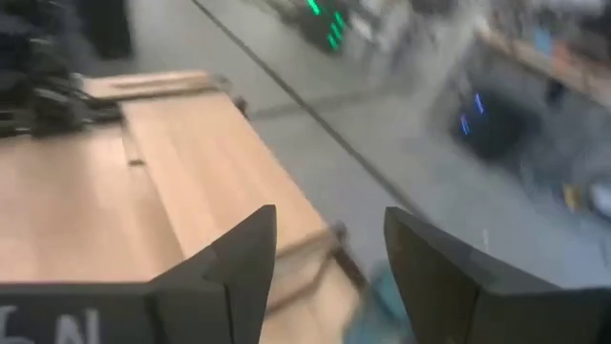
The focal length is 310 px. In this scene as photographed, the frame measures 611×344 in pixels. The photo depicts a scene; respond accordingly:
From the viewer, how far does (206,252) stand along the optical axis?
0.231ft

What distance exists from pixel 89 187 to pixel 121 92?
1.102ft

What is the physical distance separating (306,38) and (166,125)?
331.2 centimetres

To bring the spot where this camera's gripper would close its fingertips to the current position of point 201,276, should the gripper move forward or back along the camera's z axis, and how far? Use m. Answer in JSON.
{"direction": "back", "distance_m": 0.049}

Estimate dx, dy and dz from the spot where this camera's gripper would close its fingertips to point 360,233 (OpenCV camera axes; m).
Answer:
(0.292, 0.325, 1.607)

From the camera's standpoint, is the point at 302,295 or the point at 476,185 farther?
the point at 476,185

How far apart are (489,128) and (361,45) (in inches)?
66.78

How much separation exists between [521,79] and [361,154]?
154.6cm

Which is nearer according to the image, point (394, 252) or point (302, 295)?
point (394, 252)

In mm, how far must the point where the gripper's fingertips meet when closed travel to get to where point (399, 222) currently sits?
24

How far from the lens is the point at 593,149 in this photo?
2188 millimetres

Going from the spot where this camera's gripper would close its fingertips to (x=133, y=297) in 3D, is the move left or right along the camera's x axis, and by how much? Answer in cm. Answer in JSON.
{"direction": "left", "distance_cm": 3.0}

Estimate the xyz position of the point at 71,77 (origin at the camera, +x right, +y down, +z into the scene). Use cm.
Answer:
(-45.8, -18.2, 60.3)

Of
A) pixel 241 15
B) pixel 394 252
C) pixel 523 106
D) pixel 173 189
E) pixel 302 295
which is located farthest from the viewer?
pixel 241 15

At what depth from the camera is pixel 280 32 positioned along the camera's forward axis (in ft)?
11.57

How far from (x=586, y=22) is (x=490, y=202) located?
143.5cm

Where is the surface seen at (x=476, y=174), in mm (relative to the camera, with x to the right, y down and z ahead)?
(1321, 25, 2389)

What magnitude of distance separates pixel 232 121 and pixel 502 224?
6.818 feet

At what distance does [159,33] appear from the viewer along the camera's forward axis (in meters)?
2.79

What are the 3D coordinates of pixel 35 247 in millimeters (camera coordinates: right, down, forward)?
(-426, 120, 487)

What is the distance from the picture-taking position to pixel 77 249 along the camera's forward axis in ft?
1.64

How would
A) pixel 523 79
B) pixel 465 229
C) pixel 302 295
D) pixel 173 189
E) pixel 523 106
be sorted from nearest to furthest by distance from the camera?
pixel 173 189
pixel 302 295
pixel 465 229
pixel 523 106
pixel 523 79

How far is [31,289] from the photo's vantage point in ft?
0.12

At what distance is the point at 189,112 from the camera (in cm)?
58.7

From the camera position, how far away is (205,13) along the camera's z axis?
11.027ft

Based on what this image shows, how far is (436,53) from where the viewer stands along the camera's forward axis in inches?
138.52

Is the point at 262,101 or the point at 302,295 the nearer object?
the point at 302,295
